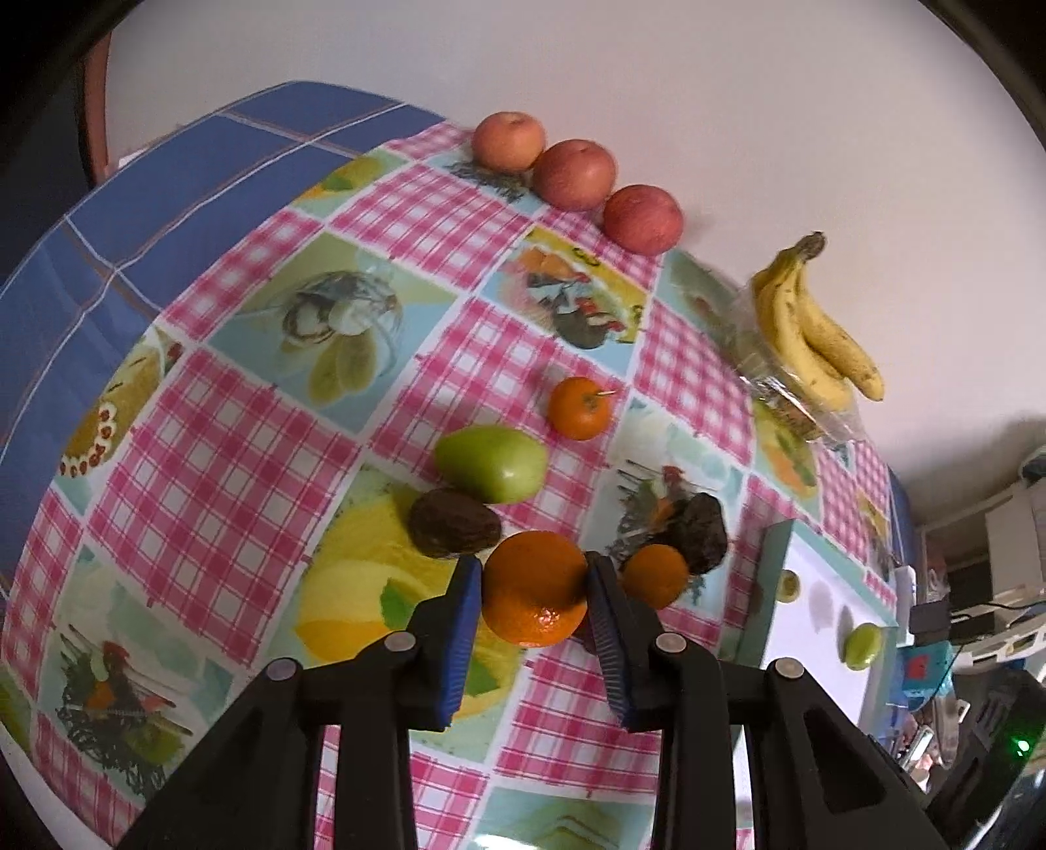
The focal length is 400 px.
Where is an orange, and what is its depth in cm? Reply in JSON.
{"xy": [535, 603], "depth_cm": 11.2}
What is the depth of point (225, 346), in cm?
16.9
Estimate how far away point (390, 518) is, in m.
0.18
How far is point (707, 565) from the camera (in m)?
0.21
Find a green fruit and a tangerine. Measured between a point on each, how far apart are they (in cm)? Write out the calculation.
Green fruit: pixel (499, 464), depth ≈ 17.6 cm
Tangerine: pixel (579, 405), depth ≈ 21.1 cm
Difference in the image plane ≈ 5.0 cm
Depth difference = 21.1 - 17.6 = 3.5 cm
Straight-line distance = √(difference in the image plane² + depth difference²) = √(5.0² + 3.5²) = 6.1 cm
